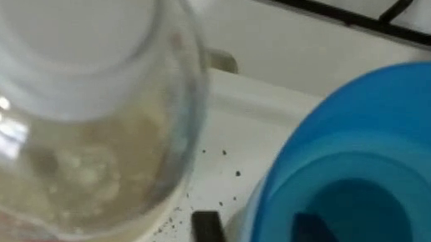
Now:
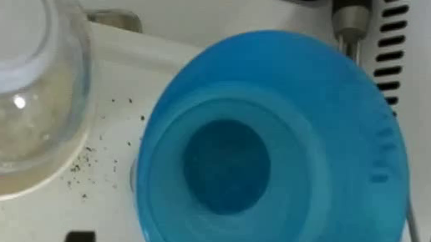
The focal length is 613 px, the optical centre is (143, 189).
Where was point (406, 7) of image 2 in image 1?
out of view
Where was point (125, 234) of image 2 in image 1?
out of view
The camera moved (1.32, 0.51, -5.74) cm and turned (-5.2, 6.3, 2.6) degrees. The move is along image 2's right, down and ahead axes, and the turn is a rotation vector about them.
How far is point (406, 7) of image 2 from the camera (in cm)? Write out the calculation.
Same point in image 1: out of view, so can't triangulate
Depth by eye ≈ 42.5 cm
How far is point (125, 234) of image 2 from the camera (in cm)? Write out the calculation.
Same point in image 1: out of view, so can't triangulate
Depth by eye ≈ 36.0 cm
